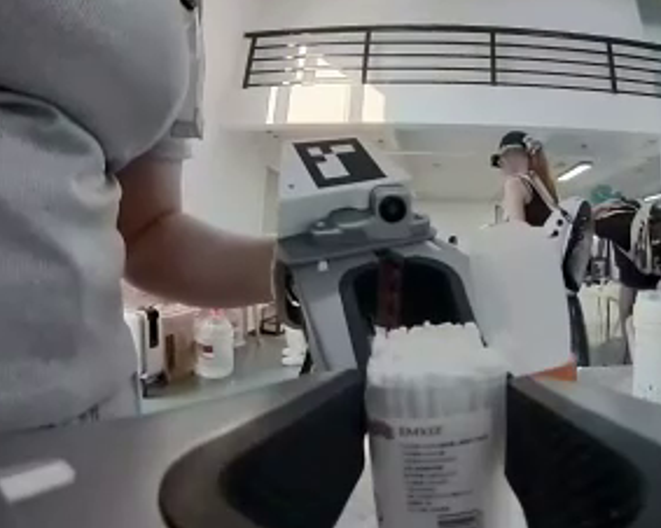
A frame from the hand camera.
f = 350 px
Q: What's the distance to the point at [402, 136] from the camera position?
A: About 13.4 ft
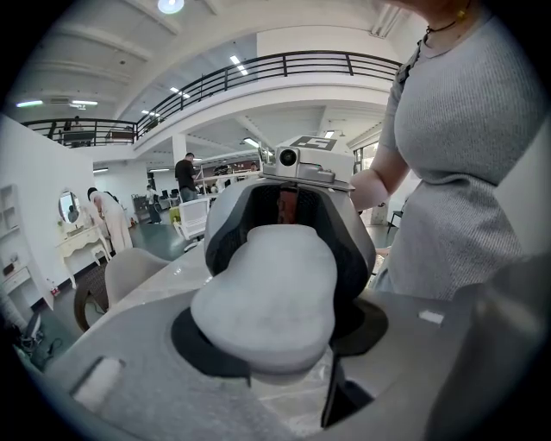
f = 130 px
Q: What's the distance to the point at [280, 96] from the camera position?
A: About 5.7 ft
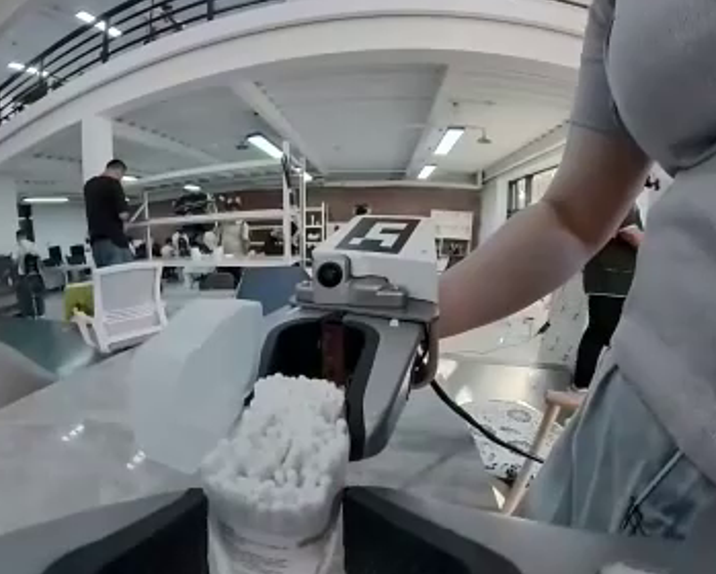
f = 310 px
Q: What's the distance to the point at [107, 462] from the camera position?
A: About 0.8 ft
